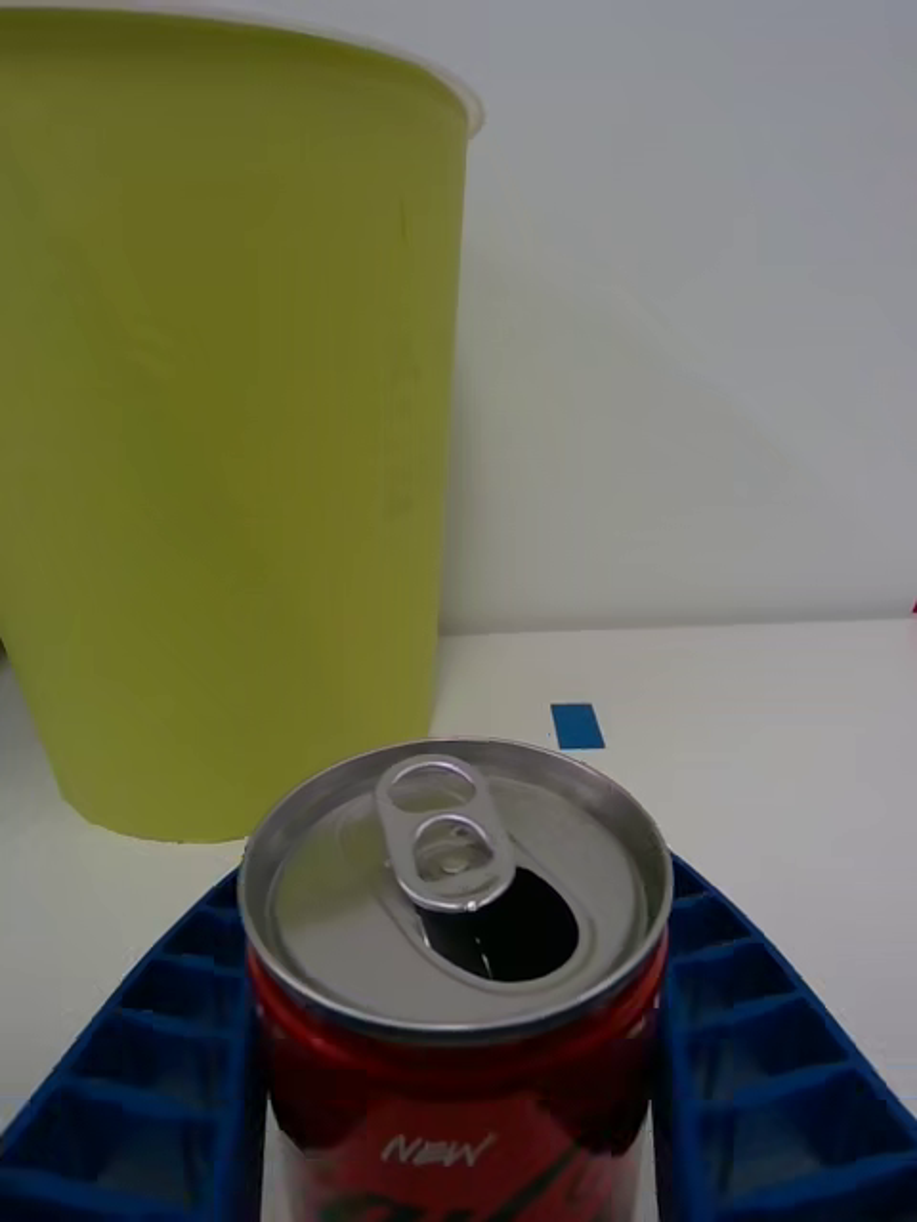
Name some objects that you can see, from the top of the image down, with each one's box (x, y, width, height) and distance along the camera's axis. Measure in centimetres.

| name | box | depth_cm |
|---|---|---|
| yellow-green plastic bin | [0, 10, 478, 830] | 18.1 |
| blue tape piece | [550, 703, 56, 47] | 32.4 |

